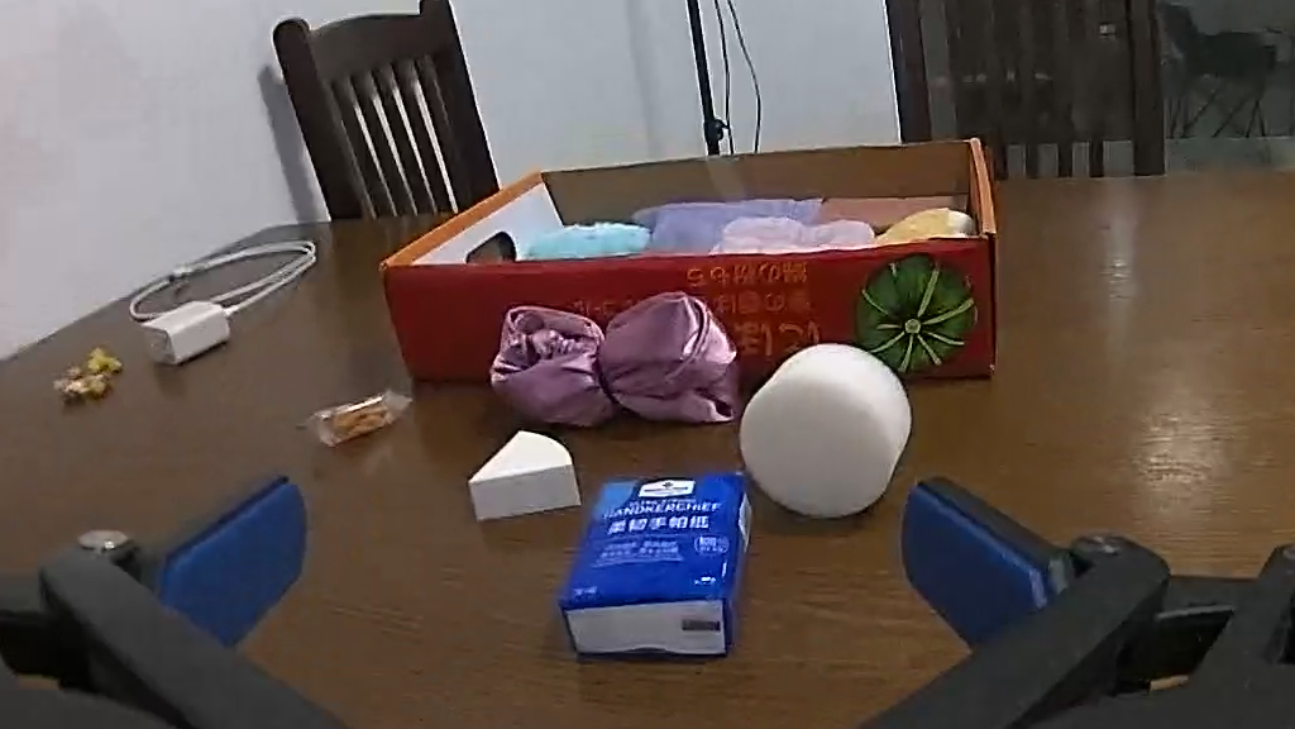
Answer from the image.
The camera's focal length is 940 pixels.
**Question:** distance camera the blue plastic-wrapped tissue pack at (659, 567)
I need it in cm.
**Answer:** ~28.8 centimetres

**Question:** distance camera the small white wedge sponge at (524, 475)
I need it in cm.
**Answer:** ~37.8 centimetres

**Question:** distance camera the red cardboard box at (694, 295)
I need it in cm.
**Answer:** ~45.4 centimetres

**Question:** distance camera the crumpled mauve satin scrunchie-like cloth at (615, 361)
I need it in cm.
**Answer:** ~43.3 centimetres

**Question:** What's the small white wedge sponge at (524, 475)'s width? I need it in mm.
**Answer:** ~44 millimetres

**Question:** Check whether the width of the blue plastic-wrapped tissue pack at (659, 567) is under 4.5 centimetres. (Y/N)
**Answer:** N

